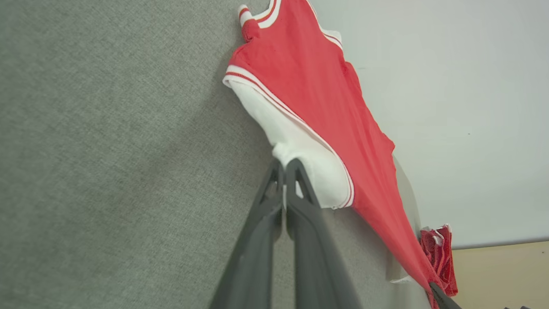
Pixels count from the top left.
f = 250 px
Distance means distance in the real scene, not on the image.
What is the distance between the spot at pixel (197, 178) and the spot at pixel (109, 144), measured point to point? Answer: 5.3 cm.
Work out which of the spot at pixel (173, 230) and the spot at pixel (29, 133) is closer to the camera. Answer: The spot at pixel (29, 133).
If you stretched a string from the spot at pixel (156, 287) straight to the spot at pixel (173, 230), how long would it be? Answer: 3.1 cm.
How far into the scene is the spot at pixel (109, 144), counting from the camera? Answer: 13.0 cm.
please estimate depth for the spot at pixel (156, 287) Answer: 14.2 cm.
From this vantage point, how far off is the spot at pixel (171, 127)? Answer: 15.3 cm.
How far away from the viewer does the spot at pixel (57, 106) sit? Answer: 11.5 cm.
